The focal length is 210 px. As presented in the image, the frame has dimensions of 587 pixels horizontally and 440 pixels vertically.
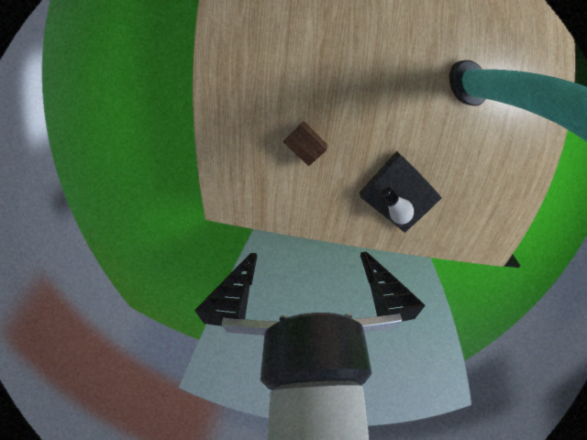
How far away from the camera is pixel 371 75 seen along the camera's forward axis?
0.911ft

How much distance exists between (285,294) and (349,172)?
54.3 cm

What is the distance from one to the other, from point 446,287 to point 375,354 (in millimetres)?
1797

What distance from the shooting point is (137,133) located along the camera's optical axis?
1.317m

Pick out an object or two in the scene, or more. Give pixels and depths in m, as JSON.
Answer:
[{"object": "bulb", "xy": [397, 206], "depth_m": 0.339}, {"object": "box", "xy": [404, 188], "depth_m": 0.356}, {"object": "block", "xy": [305, 143], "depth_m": 0.324}]

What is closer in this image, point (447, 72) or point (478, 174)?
point (447, 72)

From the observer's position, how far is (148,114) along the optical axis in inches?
47.73

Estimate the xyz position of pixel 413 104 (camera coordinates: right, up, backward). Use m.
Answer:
(0.214, 0.206, -0.289)

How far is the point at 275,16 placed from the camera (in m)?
0.237

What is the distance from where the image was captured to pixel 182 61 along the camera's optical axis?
0.974 meters

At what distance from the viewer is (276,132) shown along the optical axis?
14.44 inches

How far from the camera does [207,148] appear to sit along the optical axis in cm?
40.4

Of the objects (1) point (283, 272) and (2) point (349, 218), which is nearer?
(2) point (349, 218)

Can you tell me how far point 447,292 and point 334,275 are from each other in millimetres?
1867

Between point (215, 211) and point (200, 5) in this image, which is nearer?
point (200, 5)

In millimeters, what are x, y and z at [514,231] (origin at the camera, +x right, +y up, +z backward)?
(654, -34, -364)

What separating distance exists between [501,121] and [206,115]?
0.626 metres

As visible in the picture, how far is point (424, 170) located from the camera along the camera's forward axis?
1.157ft
